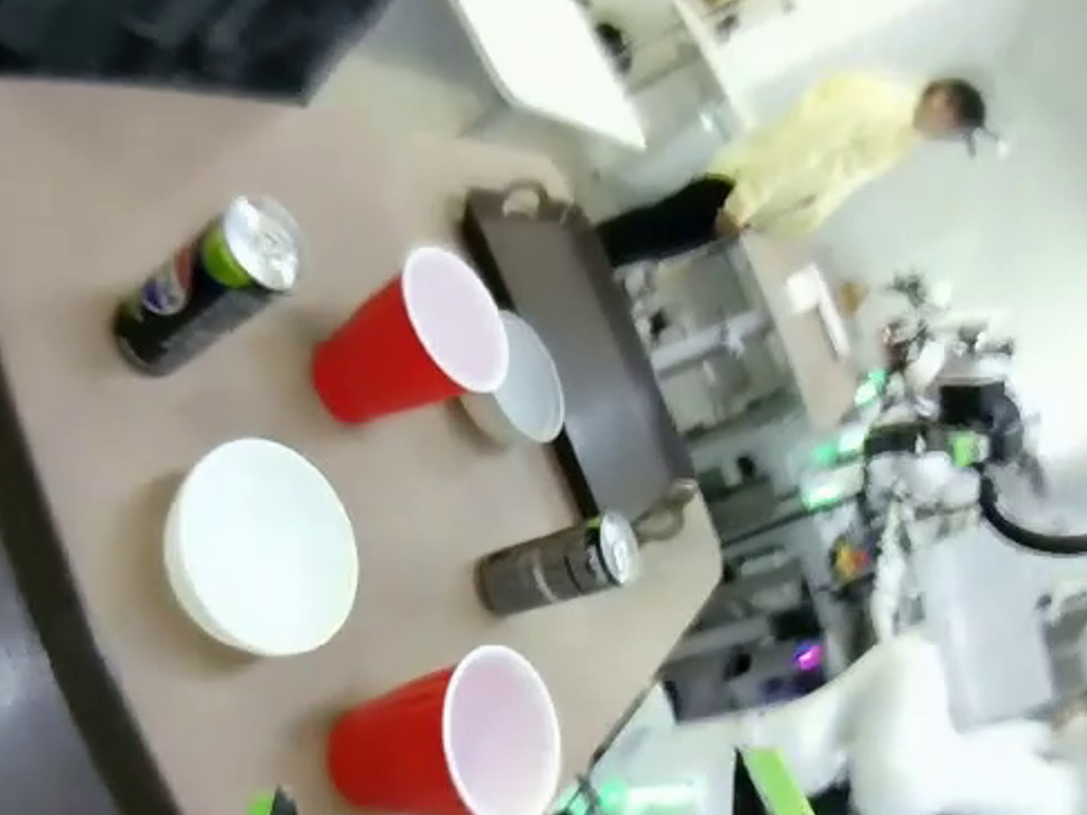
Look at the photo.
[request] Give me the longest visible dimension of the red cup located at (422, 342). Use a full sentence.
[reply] At its longest, the red cup located at (422, 342) measures roughly 12.5 cm.
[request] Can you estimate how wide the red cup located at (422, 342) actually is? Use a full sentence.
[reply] The physical width of the red cup located at (422, 342) comes out to 8.1 cm.
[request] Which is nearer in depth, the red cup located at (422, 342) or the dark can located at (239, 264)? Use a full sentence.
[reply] Of the red cup located at (422, 342) and the dark can located at (239, 264), the one in front from the camera's view is the dark can.
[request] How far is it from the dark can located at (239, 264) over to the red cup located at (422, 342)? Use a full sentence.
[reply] The distance separating the dark can located at (239, 264) and the red cup located at (422, 342) is roughly 13.6 cm.
